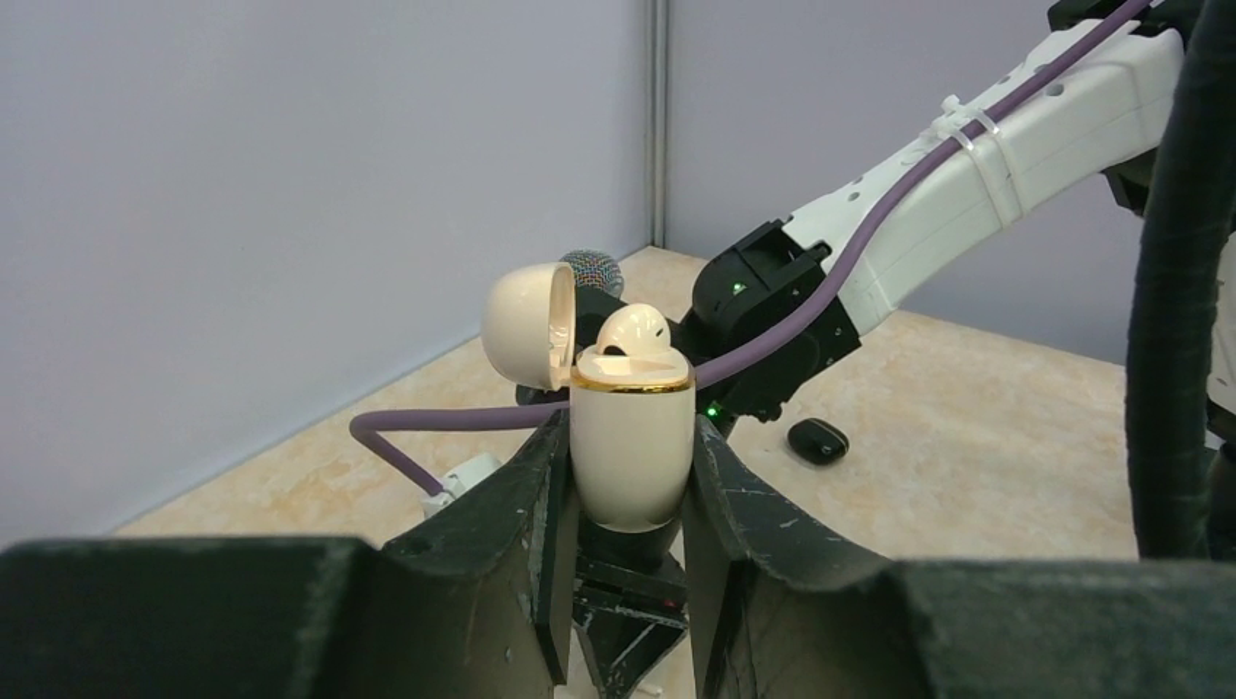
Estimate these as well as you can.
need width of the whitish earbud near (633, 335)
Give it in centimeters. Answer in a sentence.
A grasp on the whitish earbud near (633, 335) requires a jaw opening of about 1.2 cm.
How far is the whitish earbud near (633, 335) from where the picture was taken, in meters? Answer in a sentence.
From the lens, the whitish earbud near (633, 335) is about 0.110 m away.
